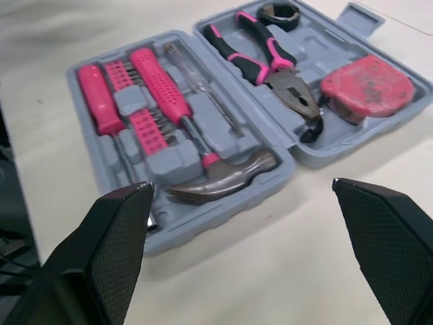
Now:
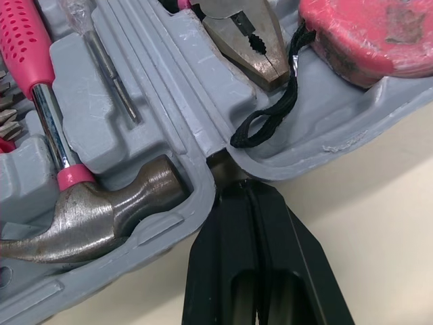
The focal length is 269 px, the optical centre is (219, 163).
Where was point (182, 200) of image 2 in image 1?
[275, 166]
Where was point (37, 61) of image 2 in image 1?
[184, 104]
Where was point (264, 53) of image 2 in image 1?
[307, 105]
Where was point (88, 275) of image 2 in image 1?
[235, 198]
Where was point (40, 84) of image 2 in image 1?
[184, 116]
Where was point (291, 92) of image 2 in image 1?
[322, 123]
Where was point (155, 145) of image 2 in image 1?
[253, 147]
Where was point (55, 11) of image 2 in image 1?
[182, 82]
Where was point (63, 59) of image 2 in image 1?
[198, 104]
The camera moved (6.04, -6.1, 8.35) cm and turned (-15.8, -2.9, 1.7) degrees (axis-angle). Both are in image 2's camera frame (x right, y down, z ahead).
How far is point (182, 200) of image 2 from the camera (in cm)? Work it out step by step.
In image 1: (275, 166)
Lens distortion: small
Without the rotation = (275, 166) rotated by (15.8, 2.9, -1.7) degrees = (291, 88)
Shift in y = 88 − 200 = -112 px
Pixels from centre = 88 − 163 = -75 px
Depth = (focal length × move down − pixels from centre × move ahead) ÷ shift = (269 × (-6.1) − (-75) × 8.35) ÷ (-112) = (-1640.9 − (-626.25)) ÷ (-112) = -1014.65 ÷ (-112) = 9.1 cm
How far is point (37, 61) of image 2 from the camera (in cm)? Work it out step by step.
In image 1: (184, 104)
Lens distortion: small
Without the rotation = (184, 104) rotated by (15.8, 2.9, -1.7) degrees = (192, 21)
Shift in x = 192 − 37 = 155 px
Pixels from centre = 192 − 219 = -27 px
Depth = (focal length × move right − pixels from centre × move ahead) ÷ shift = (269 × 6.04 − (-27) × 8.35) ÷ 155 = (1624.76 − (-225.45)) ÷ 155 = 1850.21 ÷ 155 = 11.9 cm
